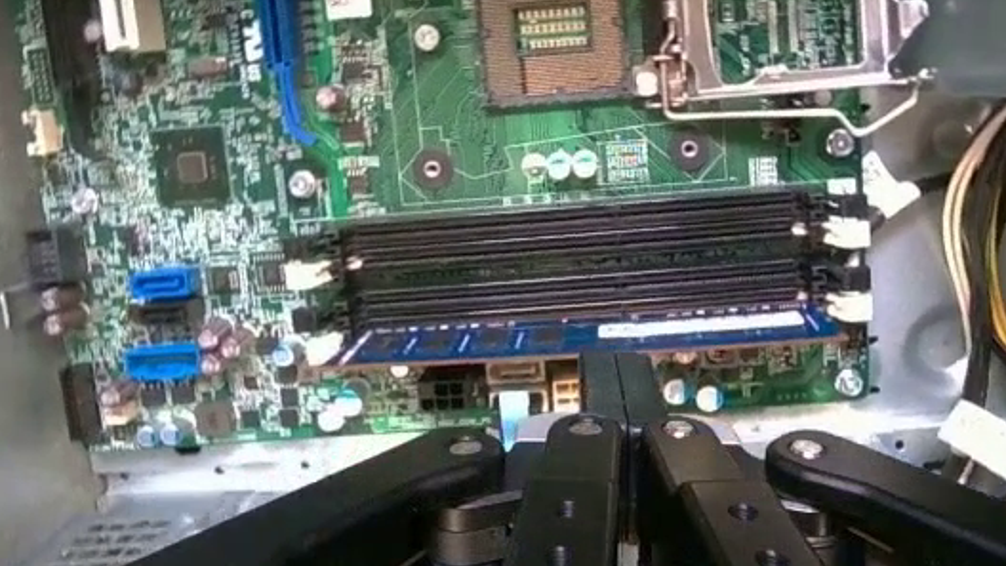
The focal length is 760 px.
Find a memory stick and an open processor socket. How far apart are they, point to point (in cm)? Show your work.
Memory stick: at (589, 332), depth: about 20.7 cm
Open processor socket: at (549, 27), depth: about 21.6 cm
Gap across the image: about 8.6 cm
Depth gap = 21.6 - 20.7 = 0.9 cm
Total distance = sqrt(gap across the image^2 + depth gap^2) = sqrt(8.6^2 + 0.9^2) = 8.6 cm
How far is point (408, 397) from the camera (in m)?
0.231
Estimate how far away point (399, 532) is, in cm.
9.9
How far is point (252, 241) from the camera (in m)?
0.226
